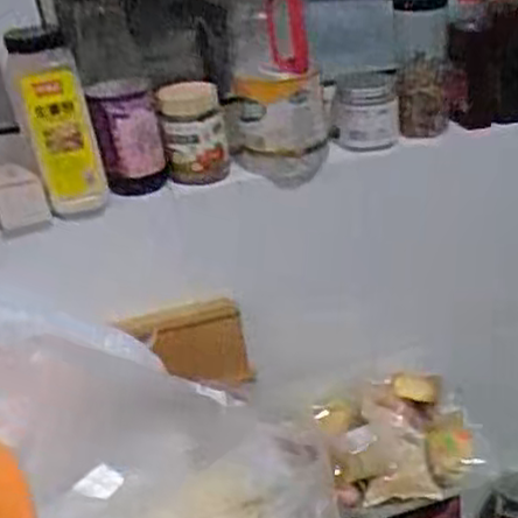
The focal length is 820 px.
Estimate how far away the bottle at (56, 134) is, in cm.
91.3
